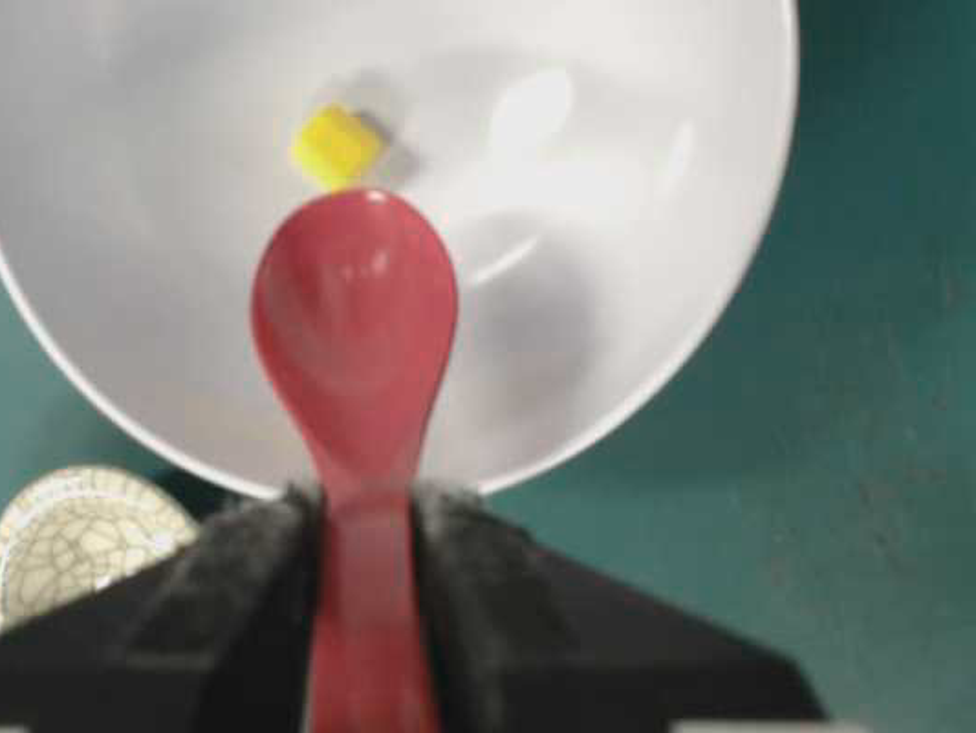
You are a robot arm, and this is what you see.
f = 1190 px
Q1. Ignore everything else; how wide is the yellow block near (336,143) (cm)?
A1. ~1.5 centimeters

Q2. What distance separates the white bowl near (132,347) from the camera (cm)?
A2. ~22.9 centimeters

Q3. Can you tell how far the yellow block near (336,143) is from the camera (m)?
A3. ~0.233 meters

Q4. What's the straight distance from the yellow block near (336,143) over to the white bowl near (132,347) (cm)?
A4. ~5.6 centimeters

